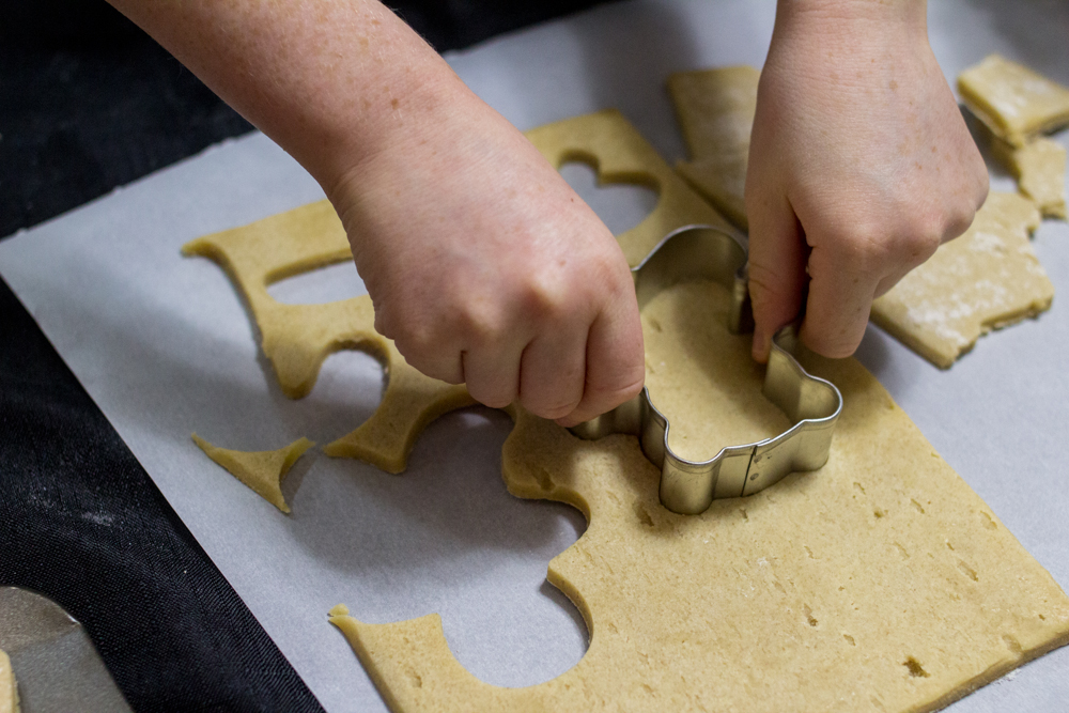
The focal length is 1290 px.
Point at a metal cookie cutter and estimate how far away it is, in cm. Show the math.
Pixel: (777, 388)
Endpoints: (692, 226), (745, 495)
Apparent size = sqrt((745 - 692)**2 + (495 - 226)**2) = 274 px
True size ~ 7.7 cm
Depth = focal length * true size / apparent size = 1290 * 7.7 / 274 = 36.3 cm
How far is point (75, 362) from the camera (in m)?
0.402
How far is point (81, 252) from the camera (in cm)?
43.5
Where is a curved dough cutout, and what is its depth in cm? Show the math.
Pixel: (259, 466)
Endpoints: (194, 442), (288, 471)
Apparent size = sqrt((288 - 194)**2 + (471 - 442)**2) = 98 px
True size ~ 2.8 cm
Depth = focal length * true size / apparent size = 1290 * 2.8 / 98 = 36.9 cm
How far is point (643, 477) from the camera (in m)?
0.362
